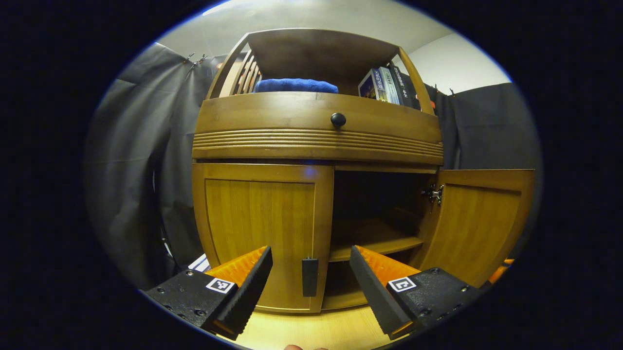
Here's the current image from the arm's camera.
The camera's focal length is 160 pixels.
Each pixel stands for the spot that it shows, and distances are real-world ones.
The Euclidean distance from the point at 316,271 to the point at 264,260 measures 208mm.
The Euclidean distance from the point at 231,272 to the point at 243,76 measures 611mm.
The Euclidean distance from the point at 257,195 to the point at 338,232 measures 284mm.
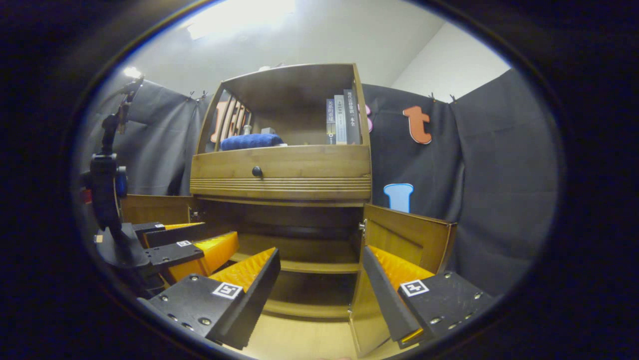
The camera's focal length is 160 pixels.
The Euclidean distance from the point at 310,191 to the point at 395,292 measures 298mm.
The Euclidean distance from the point at 212,117 to the point at 357,300 measures 827mm.
The Euclidean distance from the point at 404,162 to the point at 198,146 measures 924mm.
